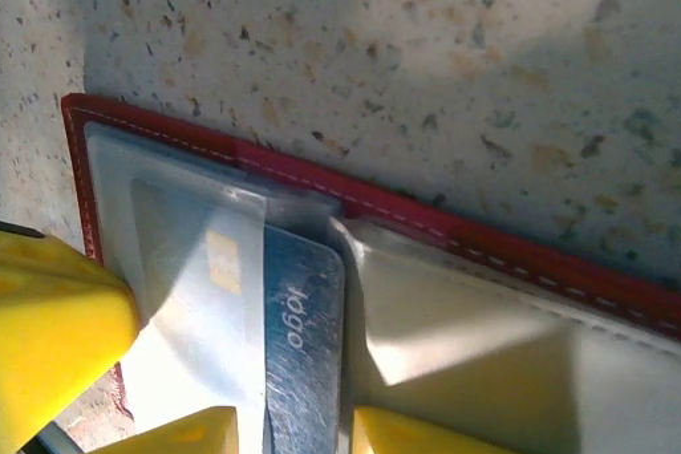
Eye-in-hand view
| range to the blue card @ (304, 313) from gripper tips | 2.3 cm |
